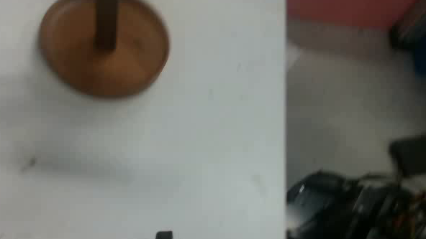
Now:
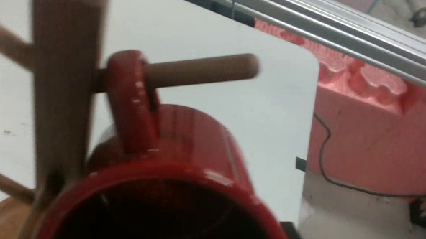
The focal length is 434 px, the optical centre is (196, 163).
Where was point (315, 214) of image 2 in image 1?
[303, 54]
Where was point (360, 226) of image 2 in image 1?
[345, 59]
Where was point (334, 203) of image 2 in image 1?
[318, 43]
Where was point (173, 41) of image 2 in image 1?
out of view
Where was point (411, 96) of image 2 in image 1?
out of view
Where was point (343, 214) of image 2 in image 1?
[328, 51]
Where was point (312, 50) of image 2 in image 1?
out of view
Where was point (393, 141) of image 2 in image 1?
out of view
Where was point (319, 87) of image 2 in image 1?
out of view
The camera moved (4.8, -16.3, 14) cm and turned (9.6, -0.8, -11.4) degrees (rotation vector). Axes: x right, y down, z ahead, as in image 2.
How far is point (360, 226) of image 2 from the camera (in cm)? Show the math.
Same point in image 1: (345, 59)
Lens distortion: small
With the camera's turn undone = (345, 59) rotated by (-9.6, 0.8, 11.4) degrees = (359, 164)
Shift in y = 164 − 226 = -62 px
Pixels from centre = 164 − 163 = 1 px
Depth = (focal length × move down − pixels from centre × move ahead) / shift = (434 × (-16.3) − 1 × 14) / (-62) = (-7074.2 − 14) / (-62) = -7088.2 / (-62) = 114.3 cm
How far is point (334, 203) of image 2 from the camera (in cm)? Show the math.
Same point in image 1: (318, 43)
Lens distortion: small
With the camera's turn undone = (318, 43) rotated by (-9.6, 0.8, 11.4) degrees = (335, 144)
Shift in y = 144 − 203 = -59 px
Pixels from centre = 144 − 163 = -19 px
Depth = (focal length × move down − pixels from centre × move ahead) / shift = (434 × (-16.3) − (-19) × 14) / (-59) = (-7074.2 − (-266)) / (-59) = -6808.2 / (-59) = 115.4 cm
